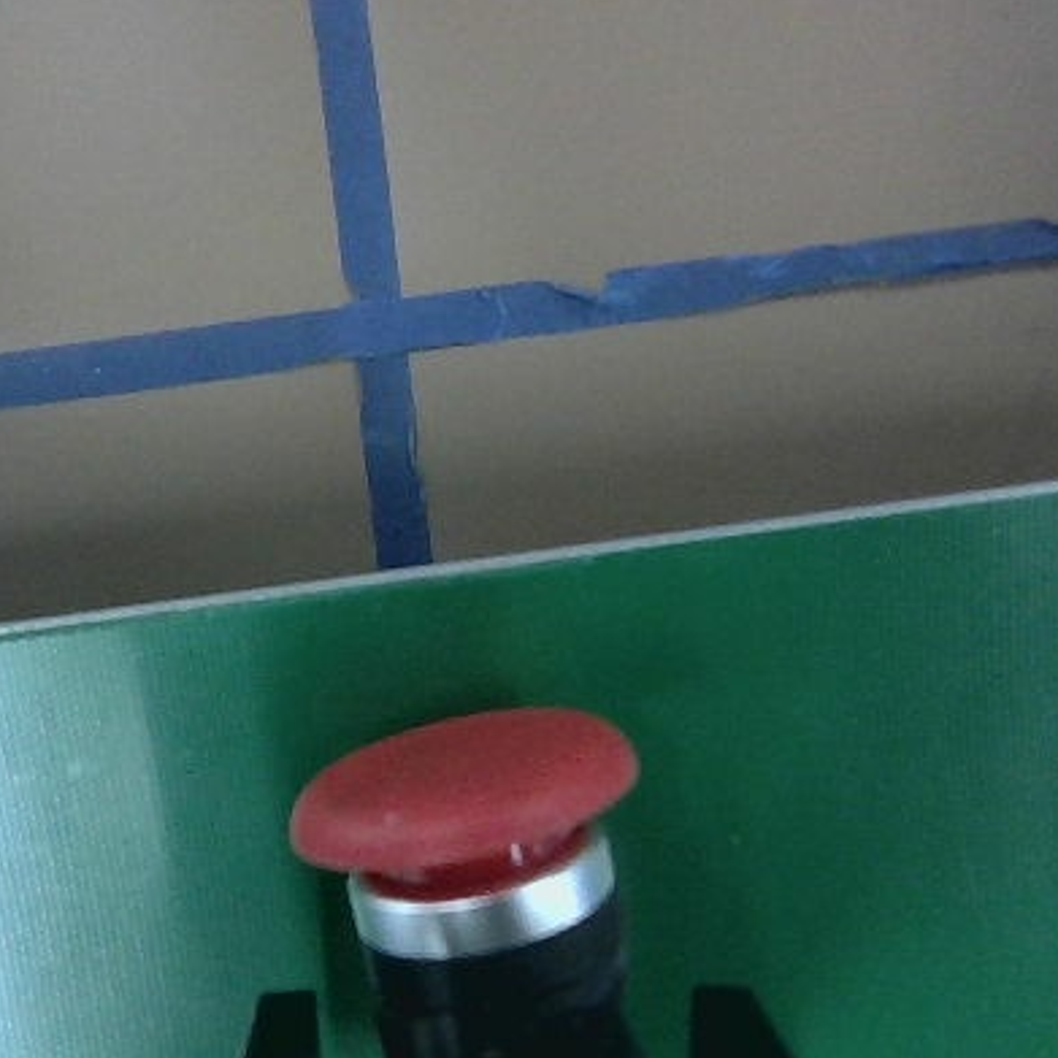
How long is the red-capped button from one end to the other?
Answer: 4.2 cm
The red-capped button — depth?
Answer: 14.2 cm
